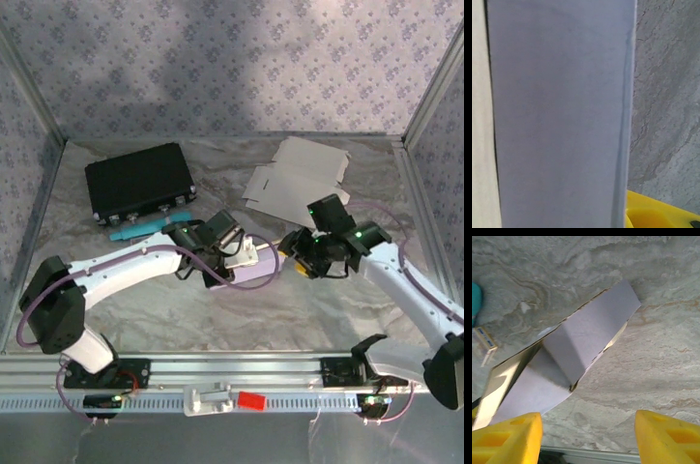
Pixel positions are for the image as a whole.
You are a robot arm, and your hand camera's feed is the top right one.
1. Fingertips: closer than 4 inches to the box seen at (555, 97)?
Yes
